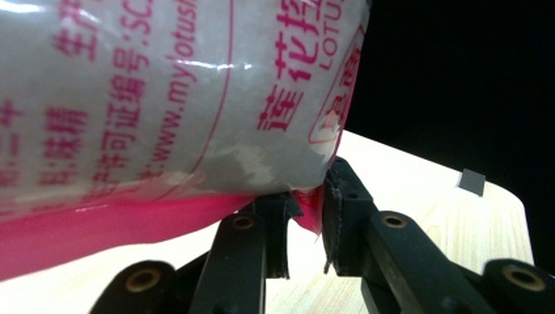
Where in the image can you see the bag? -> x=170, y=98
